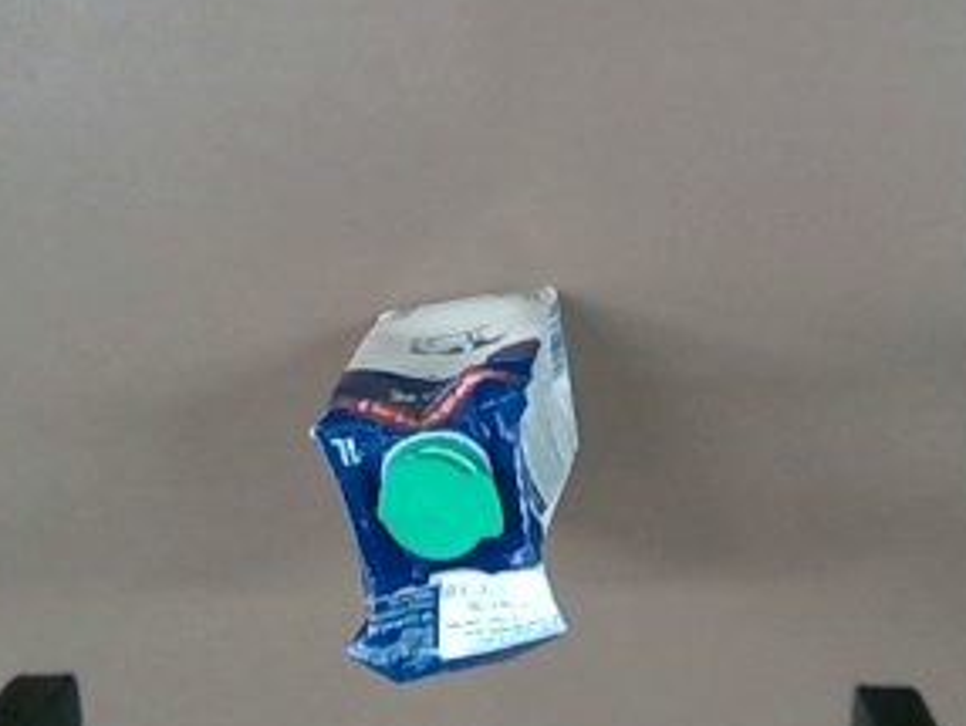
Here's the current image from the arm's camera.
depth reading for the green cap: 14in
